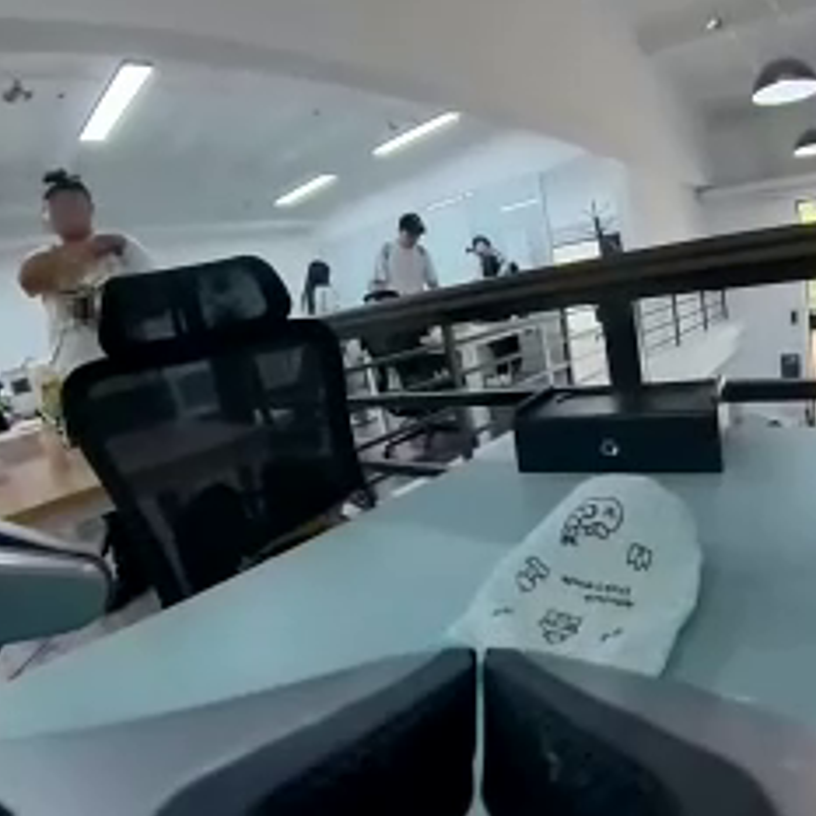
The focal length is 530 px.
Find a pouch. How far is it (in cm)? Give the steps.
Position in the image: (593, 569)
Opposite edges: (507, 555), (697, 584)
Apparent span = √((697 − 507)² + (584 − 555)²) = 192 px
Physical span ≈ 13.8 cm
Depth = focal length × physical span / apparent span = 530 × 13.8 / 192 = 38.1 cm
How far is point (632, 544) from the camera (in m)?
0.375
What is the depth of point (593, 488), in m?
0.410
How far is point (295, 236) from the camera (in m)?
5.662
